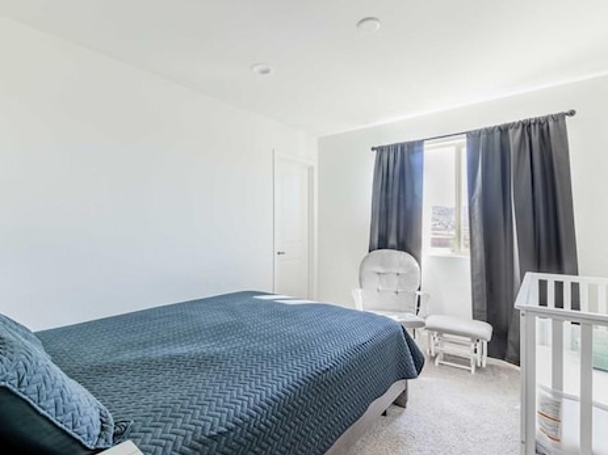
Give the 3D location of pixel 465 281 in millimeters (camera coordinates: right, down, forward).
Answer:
(1687, 559, 3534)

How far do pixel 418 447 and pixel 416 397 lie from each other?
0.62 meters

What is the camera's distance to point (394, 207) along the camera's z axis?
3.90 m

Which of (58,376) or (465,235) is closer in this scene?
(58,376)

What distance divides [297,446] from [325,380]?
0.28m

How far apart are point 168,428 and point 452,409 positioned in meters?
2.11

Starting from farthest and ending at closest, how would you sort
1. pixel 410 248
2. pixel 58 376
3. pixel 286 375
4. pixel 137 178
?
pixel 410 248, pixel 137 178, pixel 286 375, pixel 58 376

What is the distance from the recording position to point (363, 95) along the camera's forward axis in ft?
10.7

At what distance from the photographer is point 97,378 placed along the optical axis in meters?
1.39

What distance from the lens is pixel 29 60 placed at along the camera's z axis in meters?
2.12

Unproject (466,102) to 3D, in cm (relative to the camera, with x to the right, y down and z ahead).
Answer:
(167, -128, 344)

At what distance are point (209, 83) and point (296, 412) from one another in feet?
8.87

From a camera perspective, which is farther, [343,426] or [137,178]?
[137,178]

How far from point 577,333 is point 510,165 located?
1.52 meters

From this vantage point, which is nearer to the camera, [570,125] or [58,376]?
[58,376]

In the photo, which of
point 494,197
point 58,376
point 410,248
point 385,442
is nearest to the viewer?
point 58,376

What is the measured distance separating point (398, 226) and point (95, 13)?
129 inches

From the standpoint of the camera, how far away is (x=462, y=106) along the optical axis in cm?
351

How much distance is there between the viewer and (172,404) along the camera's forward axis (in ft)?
3.86

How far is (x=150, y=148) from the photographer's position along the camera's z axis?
2.76 metres

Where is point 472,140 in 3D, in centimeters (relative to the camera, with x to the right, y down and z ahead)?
(169, -87, 337)

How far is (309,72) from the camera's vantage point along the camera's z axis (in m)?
2.79

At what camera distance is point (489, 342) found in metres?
3.26
